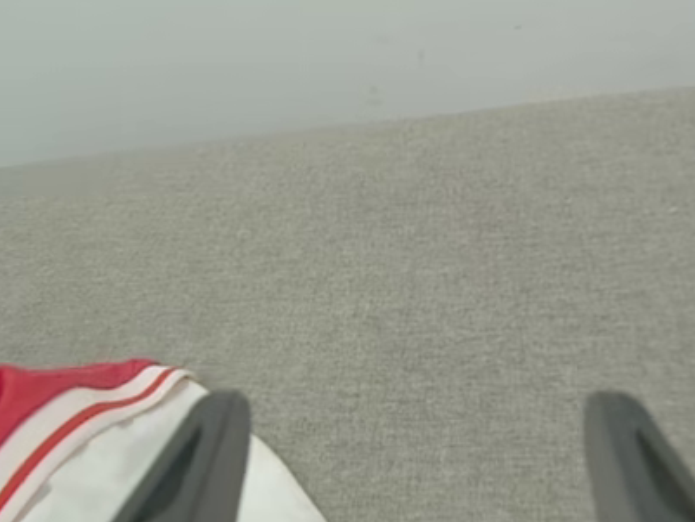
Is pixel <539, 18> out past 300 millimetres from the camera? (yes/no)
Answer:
yes
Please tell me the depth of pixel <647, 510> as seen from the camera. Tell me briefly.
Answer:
About 82 millimetres.
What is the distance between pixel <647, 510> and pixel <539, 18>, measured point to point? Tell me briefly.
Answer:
Looks like 525 millimetres.
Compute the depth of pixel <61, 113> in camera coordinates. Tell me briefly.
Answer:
Somewhere near 663 millimetres.
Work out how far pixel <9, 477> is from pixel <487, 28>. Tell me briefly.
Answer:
Approximately 435 millimetres.
